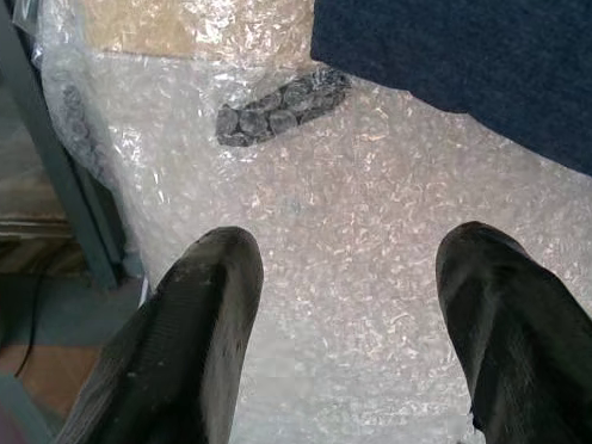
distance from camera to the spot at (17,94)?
~74.5 cm
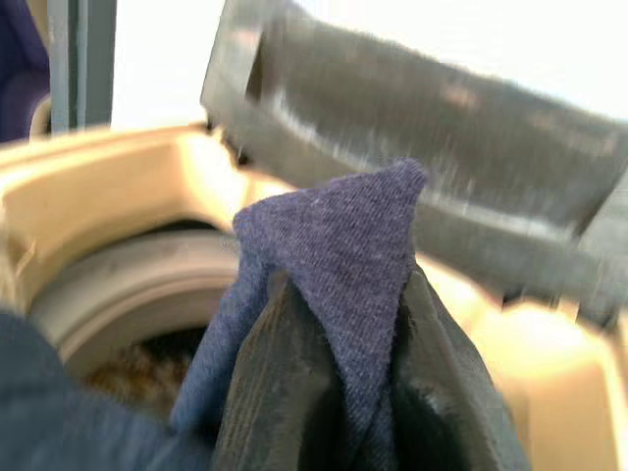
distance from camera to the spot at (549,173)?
~30.0 cm
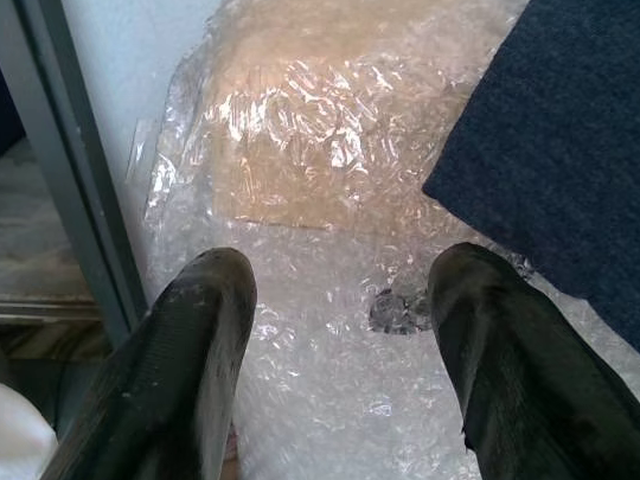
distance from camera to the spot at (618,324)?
~12.6 cm
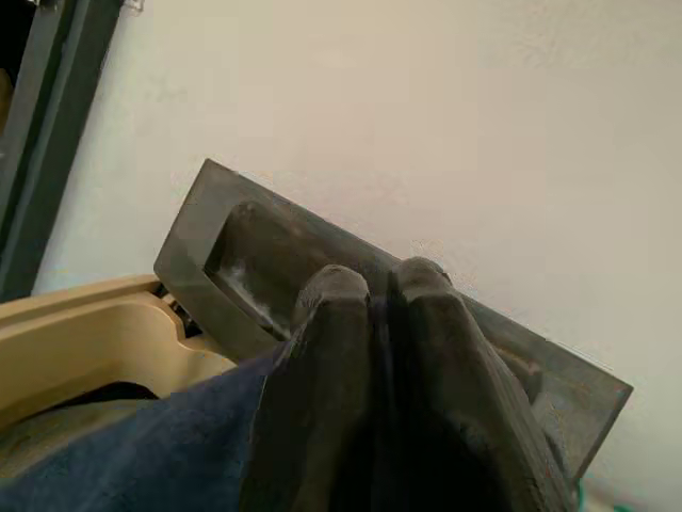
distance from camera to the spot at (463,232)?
~45.9 cm
